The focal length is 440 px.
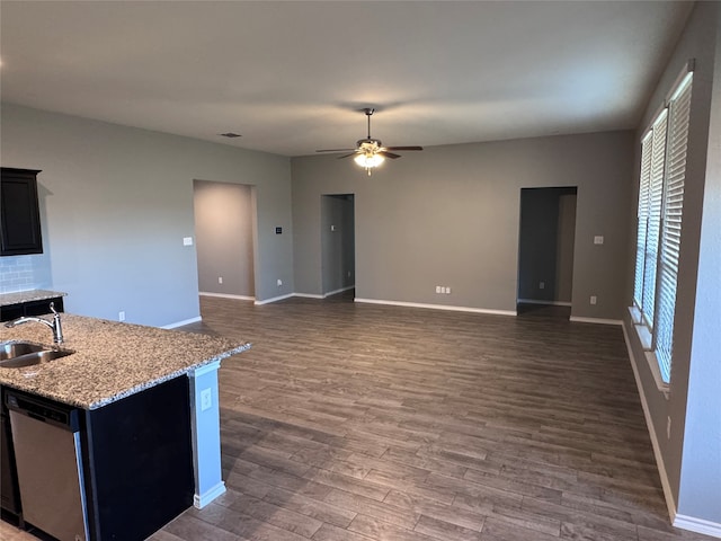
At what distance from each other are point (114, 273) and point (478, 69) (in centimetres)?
477

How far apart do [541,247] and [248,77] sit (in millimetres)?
6020

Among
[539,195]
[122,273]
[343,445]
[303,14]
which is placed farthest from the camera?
[539,195]

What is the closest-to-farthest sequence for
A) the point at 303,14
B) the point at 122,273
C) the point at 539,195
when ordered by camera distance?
the point at 303,14
the point at 122,273
the point at 539,195

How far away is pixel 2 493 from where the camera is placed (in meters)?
2.31

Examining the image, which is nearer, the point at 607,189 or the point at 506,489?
the point at 506,489

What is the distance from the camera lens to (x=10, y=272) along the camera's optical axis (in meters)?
4.43

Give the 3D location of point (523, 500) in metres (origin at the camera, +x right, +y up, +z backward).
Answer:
(0.92, -1.31, -2.50)

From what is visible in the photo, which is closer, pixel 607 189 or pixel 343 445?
pixel 343 445

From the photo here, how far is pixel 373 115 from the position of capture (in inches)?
200

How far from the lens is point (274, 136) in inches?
250

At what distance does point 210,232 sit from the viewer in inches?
345

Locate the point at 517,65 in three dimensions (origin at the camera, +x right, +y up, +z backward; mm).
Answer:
(1221, 1589, -3430)

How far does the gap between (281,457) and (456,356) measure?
2.66 m

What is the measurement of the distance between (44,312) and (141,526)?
9.73 feet

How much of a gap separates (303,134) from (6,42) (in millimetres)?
3642

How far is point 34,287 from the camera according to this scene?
4.64 metres

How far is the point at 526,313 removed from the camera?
7.19 metres

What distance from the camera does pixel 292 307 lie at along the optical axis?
7.88 m

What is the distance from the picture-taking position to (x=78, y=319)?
3.20m

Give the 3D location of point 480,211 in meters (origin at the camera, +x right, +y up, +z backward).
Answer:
(1.94, 0.96, -7.14)

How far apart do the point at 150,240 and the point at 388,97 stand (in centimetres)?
374

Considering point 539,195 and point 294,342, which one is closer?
point 294,342
